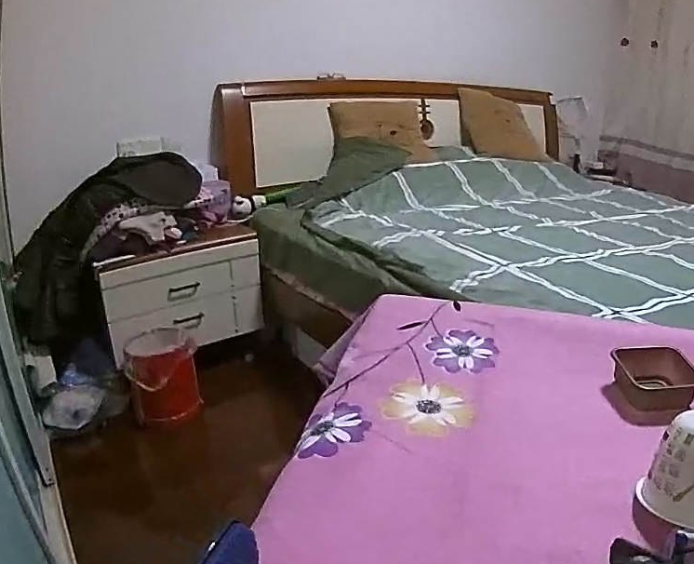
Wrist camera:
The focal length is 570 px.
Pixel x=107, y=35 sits 1.936 meters from the camera.
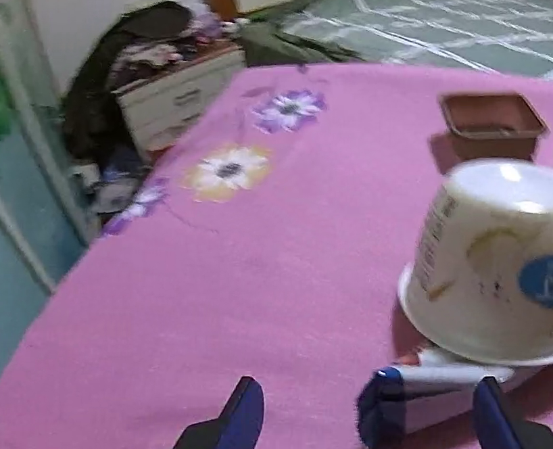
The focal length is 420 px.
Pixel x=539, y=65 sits 0.866 meters from the camera.
